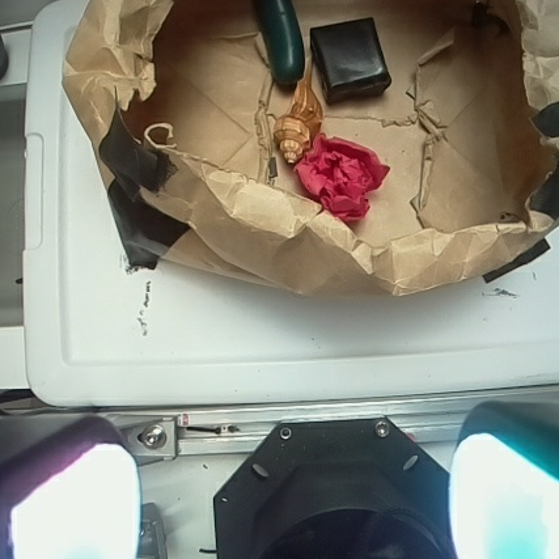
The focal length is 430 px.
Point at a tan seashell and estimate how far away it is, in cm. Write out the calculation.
Position in the image: (297, 126)
Edges: (290, 108), (320, 125)
Apparent size = sqrt((320 - 290)^2 + (125 - 108)^2) = 34 px
True size ≈ 2.1 cm
Depth = focal length * true size / apparent size = 430 * 2.1 / 34 = 26.6 cm
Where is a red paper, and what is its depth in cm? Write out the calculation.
Position in the image: (339, 172)
Edges: (310, 152), (367, 193)
Apparent size = sqrt((367 - 310)^2 + (193 - 152)^2) = 70 px
True size ≈ 4.5 cm
Depth = focal length * true size / apparent size = 430 * 4.5 / 70 = 27.6 cm
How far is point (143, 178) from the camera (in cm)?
19.1
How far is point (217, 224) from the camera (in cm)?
18.9
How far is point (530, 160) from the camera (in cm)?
26.0
